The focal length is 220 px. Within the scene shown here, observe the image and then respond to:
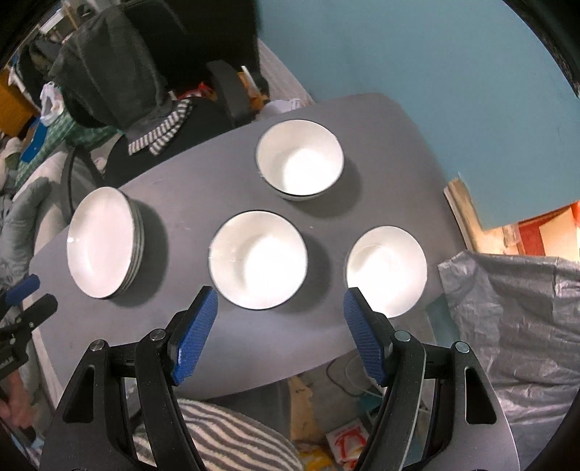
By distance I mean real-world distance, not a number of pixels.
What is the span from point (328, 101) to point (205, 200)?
25.5 centimetres

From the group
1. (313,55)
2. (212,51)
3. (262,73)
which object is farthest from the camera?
(262,73)

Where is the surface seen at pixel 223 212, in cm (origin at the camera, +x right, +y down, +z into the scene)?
(-7.9, -2.8, 29.2)

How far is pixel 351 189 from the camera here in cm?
29.3

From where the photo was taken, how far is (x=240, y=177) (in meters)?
0.300

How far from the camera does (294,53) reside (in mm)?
547

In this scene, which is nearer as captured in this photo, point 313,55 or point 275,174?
point 275,174

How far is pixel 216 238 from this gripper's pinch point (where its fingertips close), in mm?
130

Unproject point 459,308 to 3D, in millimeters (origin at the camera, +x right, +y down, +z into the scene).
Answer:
(291, 124, 268)

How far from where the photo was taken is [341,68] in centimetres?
40.9

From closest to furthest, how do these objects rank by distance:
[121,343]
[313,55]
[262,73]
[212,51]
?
[121,343]
[313,55]
[212,51]
[262,73]

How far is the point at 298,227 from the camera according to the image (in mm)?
284

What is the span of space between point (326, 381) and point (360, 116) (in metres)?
0.984

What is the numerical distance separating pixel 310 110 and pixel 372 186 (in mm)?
155

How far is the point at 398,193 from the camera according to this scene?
293mm

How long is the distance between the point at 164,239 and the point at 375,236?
11.02 inches

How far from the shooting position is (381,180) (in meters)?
0.296

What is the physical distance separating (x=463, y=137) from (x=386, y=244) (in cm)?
21.0

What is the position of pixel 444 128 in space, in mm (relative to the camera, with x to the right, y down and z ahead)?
(255, -165, 256)

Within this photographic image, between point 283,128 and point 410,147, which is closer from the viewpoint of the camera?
point 283,128

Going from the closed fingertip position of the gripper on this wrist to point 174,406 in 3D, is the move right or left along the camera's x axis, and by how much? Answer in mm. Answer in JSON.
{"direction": "left", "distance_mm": 33}

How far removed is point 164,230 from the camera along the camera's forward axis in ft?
0.943

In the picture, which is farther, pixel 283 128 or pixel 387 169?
pixel 387 169

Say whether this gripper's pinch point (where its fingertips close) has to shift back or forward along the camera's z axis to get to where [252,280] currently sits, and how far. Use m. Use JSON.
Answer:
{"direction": "forward", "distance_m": 0.136}

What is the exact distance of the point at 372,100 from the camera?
0.325 metres

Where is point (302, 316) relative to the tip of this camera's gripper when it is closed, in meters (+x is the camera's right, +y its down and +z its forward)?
(0.023, 0.068, 0.139)

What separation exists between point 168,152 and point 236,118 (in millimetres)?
272
